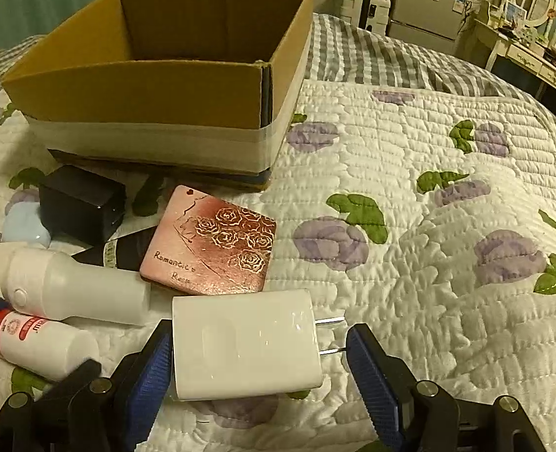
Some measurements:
The point at (458, 41) or the point at (303, 135): which one is farther away from the camera? Answer: the point at (458, 41)
Determine the distance from the point at (303, 135) to the point at (506, 152). Answer: 8.3 in
Estimate depth: the point at (372, 202). Answer: 8.3 in
The point at (119, 329) or the point at (506, 152): which one is farther away from the camera? Answer: the point at (506, 152)
Let me know the depth of the point at (11, 227). Answer: 6.9 in
camera to the point at (432, 182) distance pls Answer: 8.9 in
The point at (119, 329) to the point at (458, 41), how far? Answer: 85.4 in
